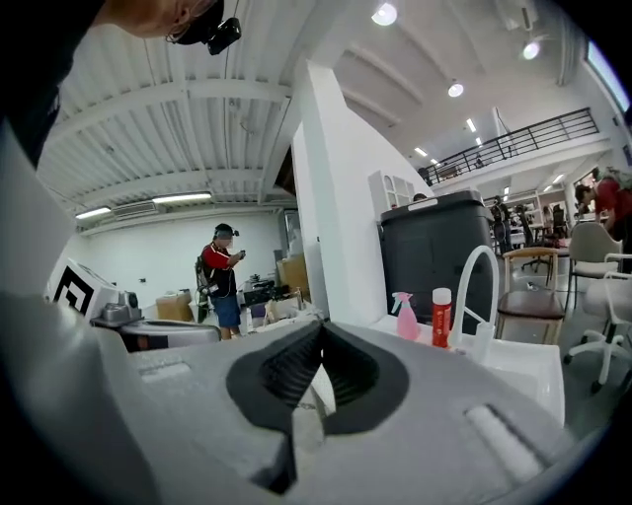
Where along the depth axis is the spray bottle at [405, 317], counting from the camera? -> 0.50m, roughly.
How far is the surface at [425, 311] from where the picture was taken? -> It's 0.62m away.
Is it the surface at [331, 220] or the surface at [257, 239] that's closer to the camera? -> The surface at [331, 220], I think.
